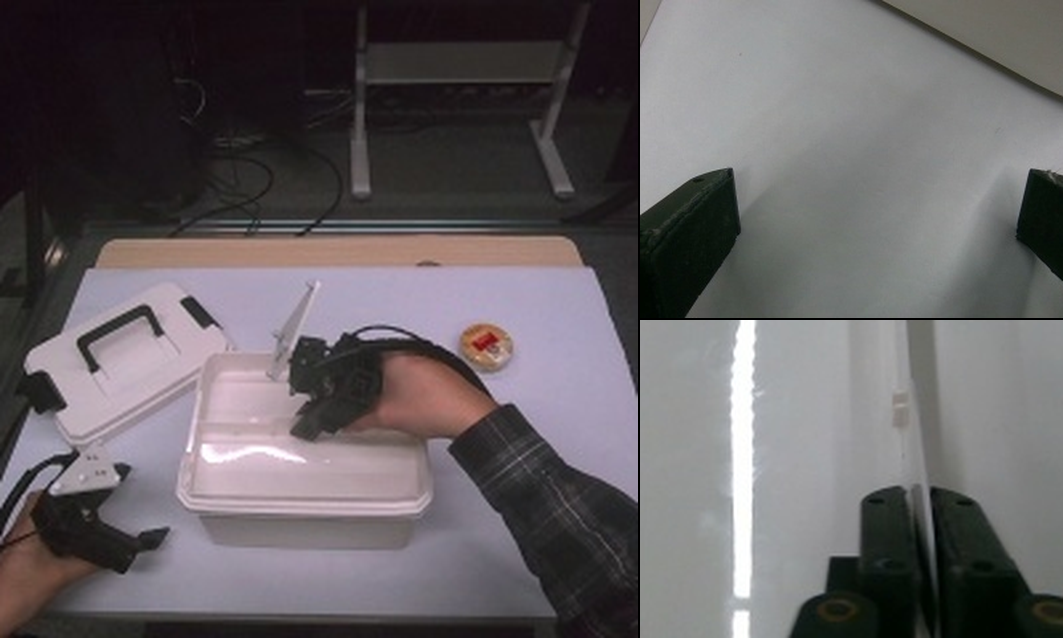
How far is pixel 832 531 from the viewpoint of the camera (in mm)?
220

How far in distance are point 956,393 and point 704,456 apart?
116 millimetres

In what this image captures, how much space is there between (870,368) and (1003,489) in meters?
0.08

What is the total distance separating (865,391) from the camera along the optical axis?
0.23 m

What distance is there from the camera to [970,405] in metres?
0.22

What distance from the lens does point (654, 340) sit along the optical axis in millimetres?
241

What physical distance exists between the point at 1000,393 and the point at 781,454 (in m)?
0.10

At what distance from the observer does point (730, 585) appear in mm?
220

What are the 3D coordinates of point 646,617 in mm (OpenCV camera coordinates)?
(-89, 61, 221)

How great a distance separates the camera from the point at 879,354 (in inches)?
9.07

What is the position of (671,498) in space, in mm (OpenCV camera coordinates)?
(-80, 9, 229)

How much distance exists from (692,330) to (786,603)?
13.3 centimetres

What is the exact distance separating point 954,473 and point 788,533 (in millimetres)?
77

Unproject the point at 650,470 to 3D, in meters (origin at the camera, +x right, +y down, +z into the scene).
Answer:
(-0.091, -0.004, 0.231)

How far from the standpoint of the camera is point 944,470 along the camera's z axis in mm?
220

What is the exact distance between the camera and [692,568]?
22.3 centimetres

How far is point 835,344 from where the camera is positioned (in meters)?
0.23

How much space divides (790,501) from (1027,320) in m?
0.13
